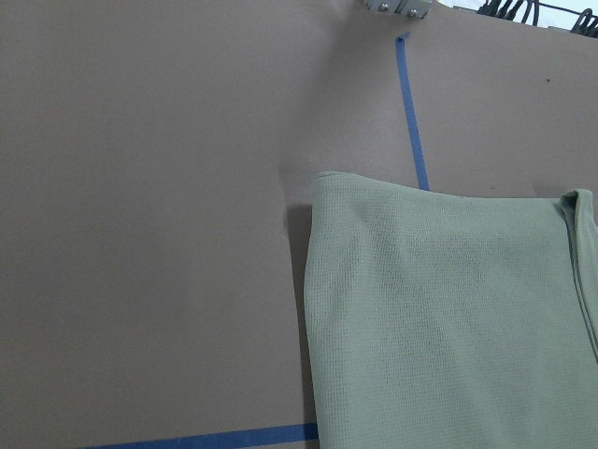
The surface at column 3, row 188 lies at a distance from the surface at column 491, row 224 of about 382 mm.
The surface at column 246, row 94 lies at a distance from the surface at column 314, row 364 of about 222 mm.
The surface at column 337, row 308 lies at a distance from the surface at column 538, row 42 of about 412 mm.
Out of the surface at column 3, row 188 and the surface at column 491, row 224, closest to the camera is the surface at column 3, row 188.
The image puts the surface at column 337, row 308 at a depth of 318 mm.
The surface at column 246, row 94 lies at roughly 362 mm from the camera.
